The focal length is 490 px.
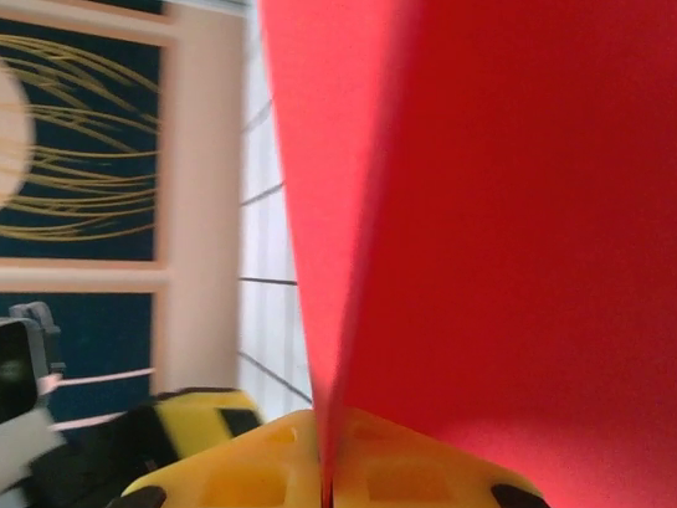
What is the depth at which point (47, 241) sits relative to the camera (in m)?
0.619

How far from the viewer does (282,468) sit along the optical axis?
0.069m

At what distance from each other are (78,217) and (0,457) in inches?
19.67

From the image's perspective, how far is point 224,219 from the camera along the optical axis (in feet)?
2.281

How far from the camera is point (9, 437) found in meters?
0.201

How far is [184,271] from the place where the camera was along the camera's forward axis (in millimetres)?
677

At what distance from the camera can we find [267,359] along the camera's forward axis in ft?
1.782

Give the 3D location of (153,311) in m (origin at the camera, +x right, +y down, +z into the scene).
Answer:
(-0.254, 0.078, 0.661)

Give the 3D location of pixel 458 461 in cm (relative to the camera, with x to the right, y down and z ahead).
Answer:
(1.7, 2.9, 7.0)

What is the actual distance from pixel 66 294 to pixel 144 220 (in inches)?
5.50

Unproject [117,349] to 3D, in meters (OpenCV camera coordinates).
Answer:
(-0.297, 0.128, 0.643)

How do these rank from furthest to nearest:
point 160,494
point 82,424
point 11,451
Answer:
point 82,424
point 11,451
point 160,494

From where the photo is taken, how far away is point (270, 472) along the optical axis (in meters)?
0.070

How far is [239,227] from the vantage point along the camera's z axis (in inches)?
27.59

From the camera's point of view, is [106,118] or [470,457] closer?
[470,457]

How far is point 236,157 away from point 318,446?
0.670m

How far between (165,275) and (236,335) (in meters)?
0.130

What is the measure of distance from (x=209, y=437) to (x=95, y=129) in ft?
1.853

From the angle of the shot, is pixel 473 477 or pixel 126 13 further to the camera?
pixel 126 13

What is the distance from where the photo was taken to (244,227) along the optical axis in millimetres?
667

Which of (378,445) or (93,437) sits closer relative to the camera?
(378,445)

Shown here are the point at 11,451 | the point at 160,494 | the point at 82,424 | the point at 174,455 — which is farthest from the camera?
the point at 82,424

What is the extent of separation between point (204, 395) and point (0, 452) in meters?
0.086
